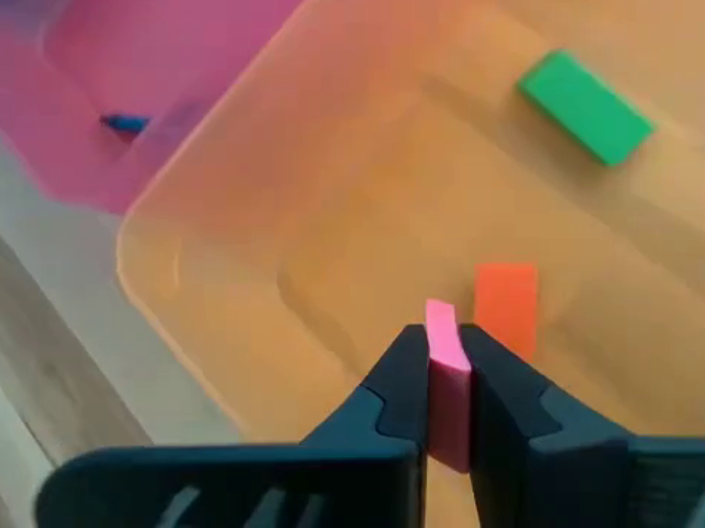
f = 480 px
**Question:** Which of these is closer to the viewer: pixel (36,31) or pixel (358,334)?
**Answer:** Pixel (358,334).

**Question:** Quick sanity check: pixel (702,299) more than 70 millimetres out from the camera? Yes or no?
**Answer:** Yes.

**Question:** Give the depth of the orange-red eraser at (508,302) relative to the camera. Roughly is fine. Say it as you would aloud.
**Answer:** One hundred fifty-six millimetres.

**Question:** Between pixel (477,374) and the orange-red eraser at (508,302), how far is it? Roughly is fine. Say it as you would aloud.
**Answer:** Eighty-three millimetres.

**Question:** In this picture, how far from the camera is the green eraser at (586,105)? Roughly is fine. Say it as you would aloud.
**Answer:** One hundred fifty-seven millimetres.

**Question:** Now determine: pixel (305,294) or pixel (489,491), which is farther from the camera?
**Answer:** Pixel (305,294).

